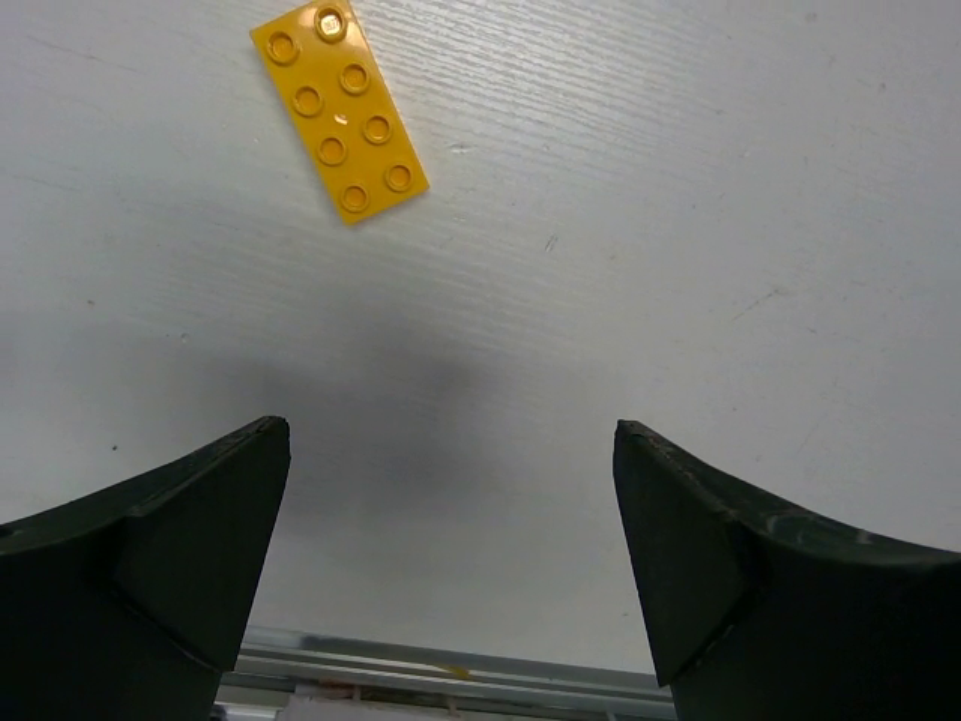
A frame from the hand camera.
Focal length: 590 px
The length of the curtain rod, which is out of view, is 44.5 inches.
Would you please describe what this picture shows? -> A yellow building brick with eight round studs lies on a scuffed whitish surface, with two dark gripper fingers reaching in from the lower corners and a metallic edge along the bottom.
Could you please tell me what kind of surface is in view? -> It is a smooth, whitish surface with some small marks and scratches.
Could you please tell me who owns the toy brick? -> Sorry, the photo can't show that.
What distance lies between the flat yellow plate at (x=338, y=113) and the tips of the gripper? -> 4.2 inches
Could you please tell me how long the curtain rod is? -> The curtain rod is 44.5 inches long.
